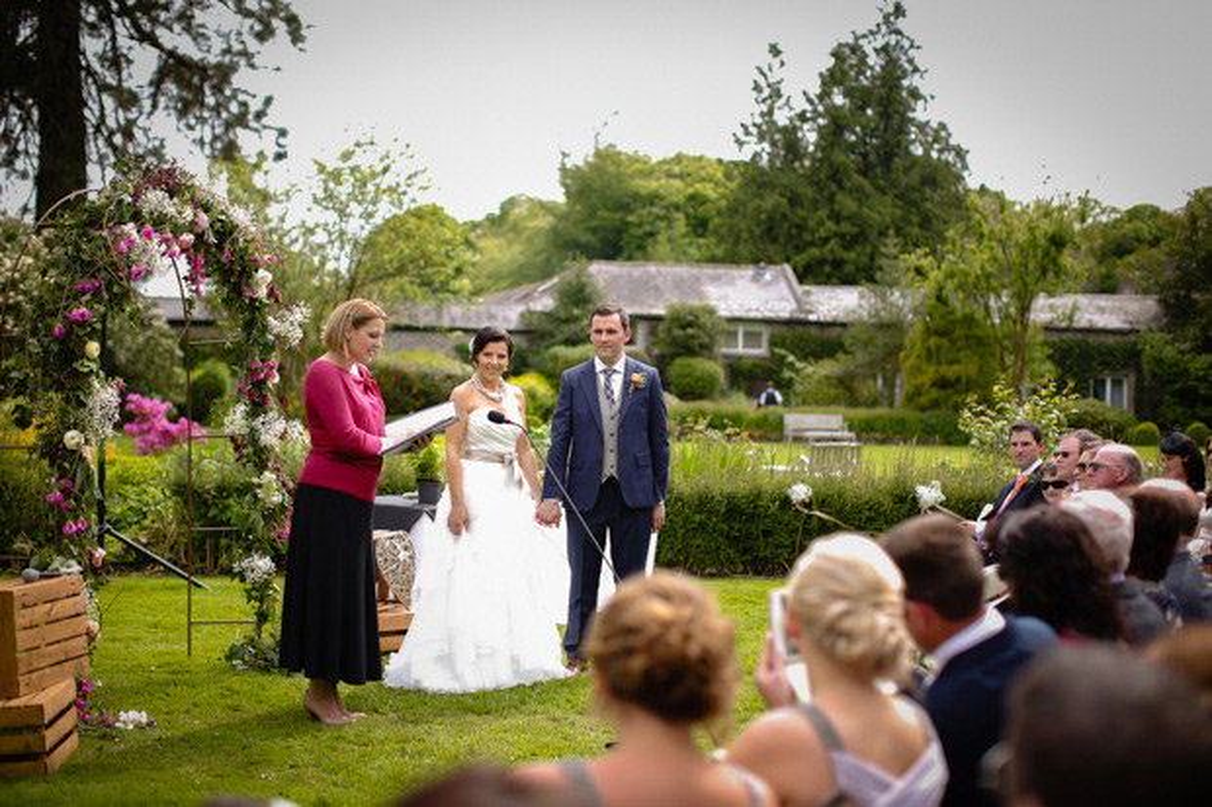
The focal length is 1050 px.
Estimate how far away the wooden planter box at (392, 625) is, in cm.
764.1
